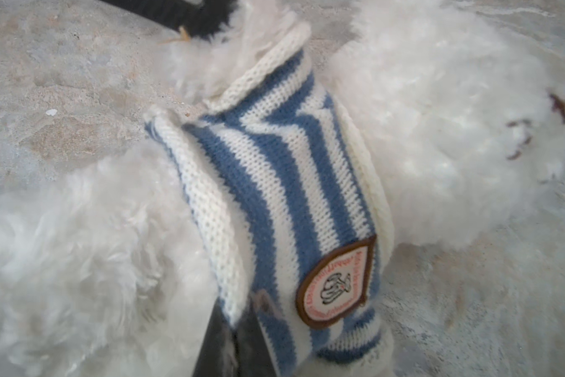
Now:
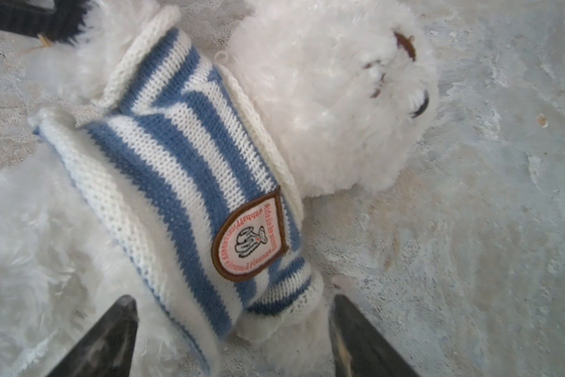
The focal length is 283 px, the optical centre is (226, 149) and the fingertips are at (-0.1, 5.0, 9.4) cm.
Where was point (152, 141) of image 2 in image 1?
[266, 164]
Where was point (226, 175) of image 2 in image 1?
[323, 215]
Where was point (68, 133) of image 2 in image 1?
[186, 140]
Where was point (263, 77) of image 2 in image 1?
[374, 111]
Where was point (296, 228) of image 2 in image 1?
[378, 279]
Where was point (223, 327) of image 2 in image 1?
[288, 366]
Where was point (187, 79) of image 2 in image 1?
[303, 100]
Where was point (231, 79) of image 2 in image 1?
[341, 107]
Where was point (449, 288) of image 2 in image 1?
[517, 364]
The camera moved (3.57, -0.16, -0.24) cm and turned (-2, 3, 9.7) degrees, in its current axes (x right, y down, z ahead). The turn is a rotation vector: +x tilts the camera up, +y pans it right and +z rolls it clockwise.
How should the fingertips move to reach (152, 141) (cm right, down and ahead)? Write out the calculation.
In image 1: (266, 164)
Lens distortion: small
Without the rotation = (266, 164) rotated by (2, -3, -9.7) degrees = (252, 148)
Disparity in x = 252 - 152 = 100 px
Pixels from centre = 252 - 226 = 26 px
Depth = (focal length * move right - pixels from centre * move ahead) / disparity = (283 * 3.57 - 26 * (-0.24)) / 100 = (1010.31 - (-6.24)) / 100 = 1016.55 / 100 = 10.2 cm
Right of the camera = (x - centre x) * depth / focal length = (152 - 226) * 10.2 / 283 = -2.7 cm
Down from the camera = (y - centre y) * depth / focal length = (141 - 149) * 10.2 / 283 = -0.3 cm
Offset = (right, down, depth) - fingertips = (-2.7, -0.3, 10.2) - (-0.1, 5.0, 9.4) = (-2.6, -5.3, 0.8) cm
Between the fingers? no
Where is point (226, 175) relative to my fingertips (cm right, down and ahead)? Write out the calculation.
In image 1: (323, 215)
Lens distortion: small
Without the rotation = (323, 215) rotated by (2, -3, -9.7) degrees = (315, 188)
Disparity in x = 315 - 226 = 89 px
Pixels from centre = 315 - 226 = 89 px
Depth = (focal length * move right - pixels from centre * move ahead) / disparity = (283 * 3.57 - 89 * (-0.24)) / 89 = (1010.31 - (-21.36)) / 89 = 1031.67 / 89 = 11.6 cm
Right of the camera = (x - centre x) * depth / focal length = (226 - 226) * 11.6 / 283 = 0.0 cm
Down from the camera = (y - centre y) * depth / focal length = (175 - 149) * 11.6 / 283 = 1.1 cm
Offset = (right, down, depth) - fingertips = (0.0, 1.1, 11.6) - (-0.1, 5.0, 9.4) = (0.1, -3.9, 2.2) cm
Between the fingers? no
